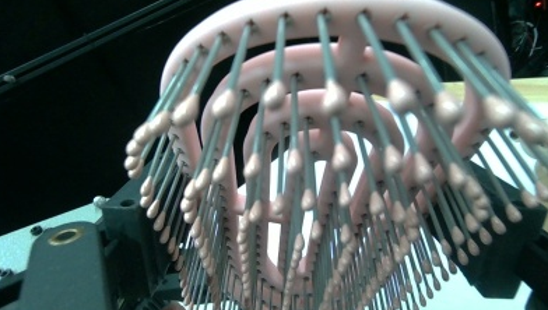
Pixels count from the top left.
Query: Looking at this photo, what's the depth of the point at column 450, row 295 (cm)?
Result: About 21.2cm.
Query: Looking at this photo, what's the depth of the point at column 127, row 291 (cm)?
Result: About 8.0cm.
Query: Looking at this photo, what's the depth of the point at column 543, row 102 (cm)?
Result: About 34.0cm.
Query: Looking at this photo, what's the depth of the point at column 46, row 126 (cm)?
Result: About 92.0cm.
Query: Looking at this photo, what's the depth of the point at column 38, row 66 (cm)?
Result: About 86.5cm.
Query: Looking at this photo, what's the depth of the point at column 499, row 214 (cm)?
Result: About 6.7cm.
